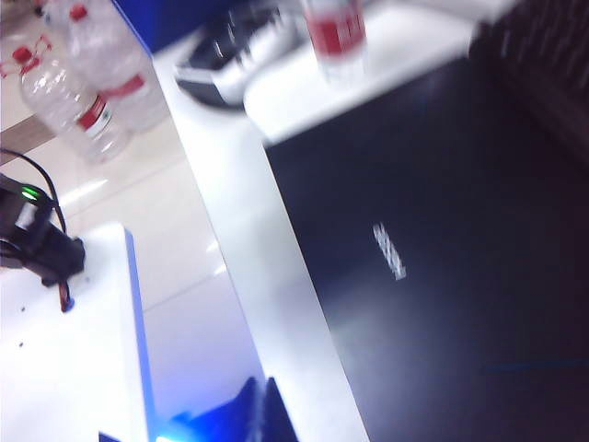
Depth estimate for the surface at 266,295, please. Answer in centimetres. Somewhere near 44.5 centimetres.
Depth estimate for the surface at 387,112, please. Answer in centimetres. Somewhere near 43.6 centimetres.
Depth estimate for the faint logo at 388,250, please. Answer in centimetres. Somewhere near 35.6 centimetres.
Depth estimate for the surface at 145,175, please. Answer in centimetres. Somewhere near 204.2 centimetres.
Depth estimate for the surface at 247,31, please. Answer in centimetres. Somewhere near 62.3 centimetres.
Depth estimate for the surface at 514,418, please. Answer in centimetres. Somewhere near 27.3 centimetres.
